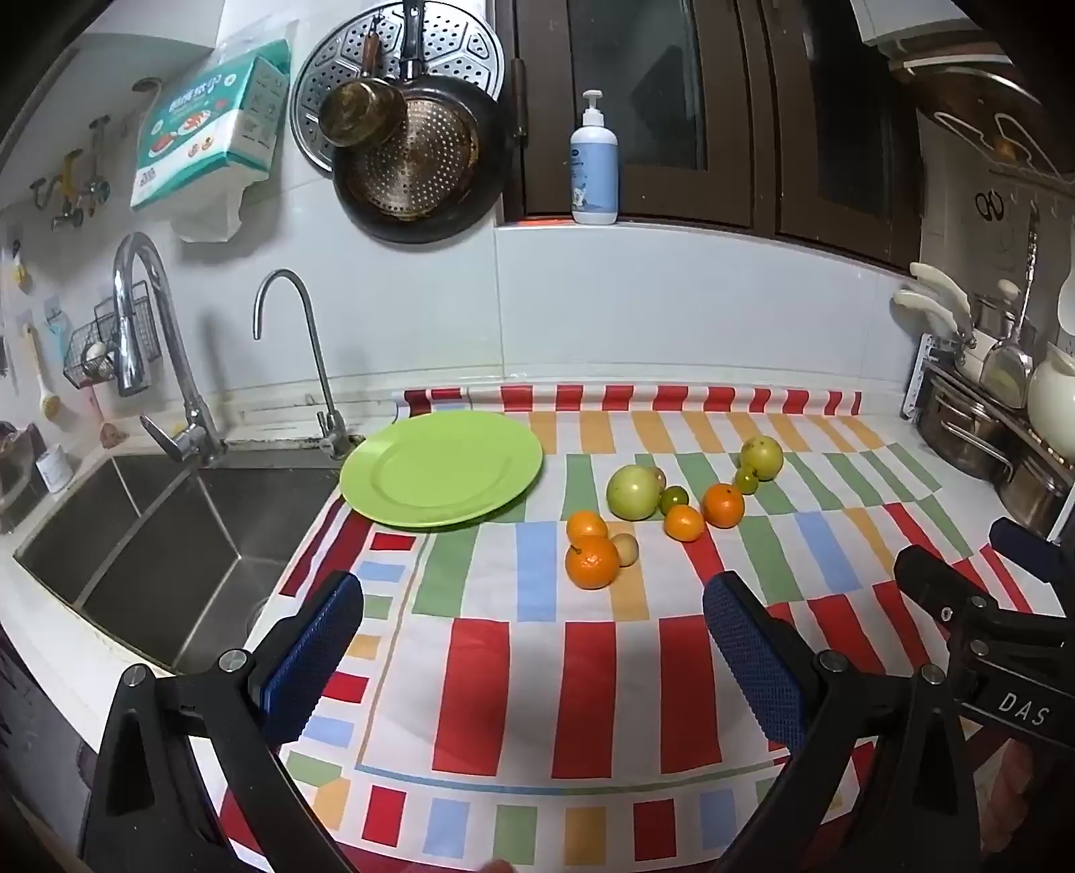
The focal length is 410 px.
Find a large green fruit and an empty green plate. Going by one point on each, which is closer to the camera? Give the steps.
Large green fruit: at (633, 491), depth ~ 35.2 cm
Empty green plate: at (441, 467), depth ~ 44.6 cm
Comparison: 35.2 < 44.6
Answer: large green fruit
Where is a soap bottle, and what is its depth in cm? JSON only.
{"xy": [594, 164], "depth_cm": 40.8}
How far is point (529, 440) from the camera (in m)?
0.460
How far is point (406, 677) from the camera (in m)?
0.239
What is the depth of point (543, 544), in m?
0.348
